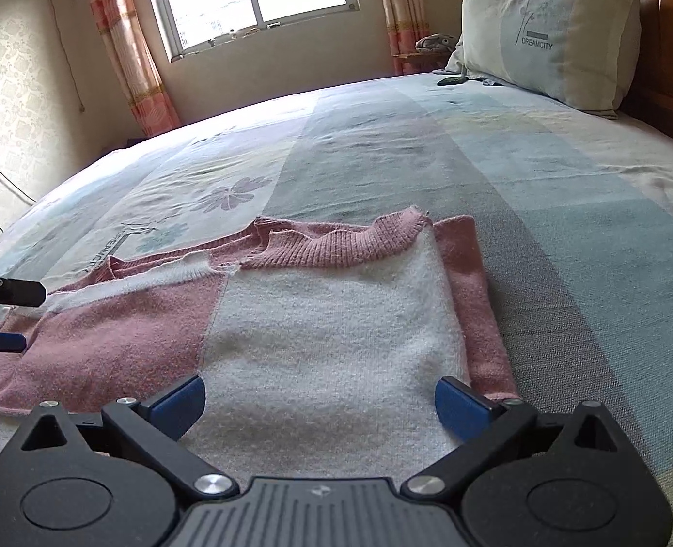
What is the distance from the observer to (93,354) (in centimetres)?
19.5

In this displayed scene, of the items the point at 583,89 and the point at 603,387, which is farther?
the point at 583,89

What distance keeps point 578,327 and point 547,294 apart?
0.033m

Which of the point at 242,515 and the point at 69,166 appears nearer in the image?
the point at 242,515

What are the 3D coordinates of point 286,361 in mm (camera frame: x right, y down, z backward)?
(-24, 43, -171)

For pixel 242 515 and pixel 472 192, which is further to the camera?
pixel 472 192

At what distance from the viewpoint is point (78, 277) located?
35.9 centimetres

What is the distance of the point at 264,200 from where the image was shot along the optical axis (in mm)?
399

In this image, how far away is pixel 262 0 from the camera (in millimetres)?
1965

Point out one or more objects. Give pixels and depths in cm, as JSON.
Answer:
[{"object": "pillow", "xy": [551, 36], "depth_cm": 52.2}, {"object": "pink ribbed cuff", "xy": [347, 244], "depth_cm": 24.1}]

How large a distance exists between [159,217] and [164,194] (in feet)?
0.347

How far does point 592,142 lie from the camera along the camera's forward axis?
395 mm

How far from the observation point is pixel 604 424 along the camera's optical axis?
64mm

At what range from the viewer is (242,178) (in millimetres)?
484

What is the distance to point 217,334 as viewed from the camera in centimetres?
18.9

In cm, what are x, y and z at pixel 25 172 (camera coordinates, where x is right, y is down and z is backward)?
(-185.2, -65.5, -150.0)

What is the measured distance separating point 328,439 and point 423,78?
54.17 inches

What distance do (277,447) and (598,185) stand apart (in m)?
0.375
